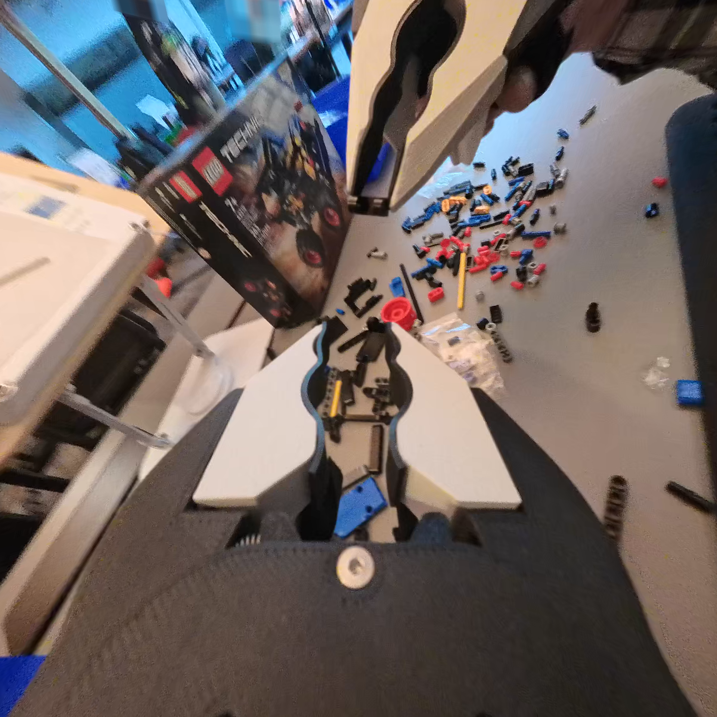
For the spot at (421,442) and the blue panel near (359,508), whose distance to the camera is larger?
Of the two, the spot at (421,442) and the blue panel near (359,508), the farther is the blue panel near (359,508).
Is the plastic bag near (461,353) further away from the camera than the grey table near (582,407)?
Yep
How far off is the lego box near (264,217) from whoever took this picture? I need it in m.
From the viewpoint of this photo, the lego box near (264,217) is 0.306 m away.
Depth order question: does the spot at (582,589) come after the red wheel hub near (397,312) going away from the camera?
Nope
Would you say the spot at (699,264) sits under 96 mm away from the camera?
Nope
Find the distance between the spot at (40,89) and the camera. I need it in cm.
From the viewpoint of this photo, the spot at (40,89) is 450.7 cm away.
